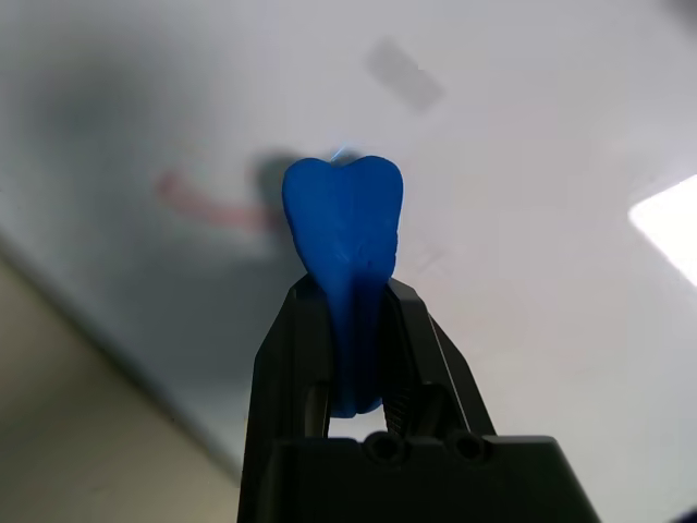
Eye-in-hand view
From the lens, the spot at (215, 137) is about 5 inches away.
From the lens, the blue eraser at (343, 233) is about 4 inches away.
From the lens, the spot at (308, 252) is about 4 inches away.
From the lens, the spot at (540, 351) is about 6 inches away.
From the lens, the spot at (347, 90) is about 5 inches away.
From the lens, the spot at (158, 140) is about 5 inches away.
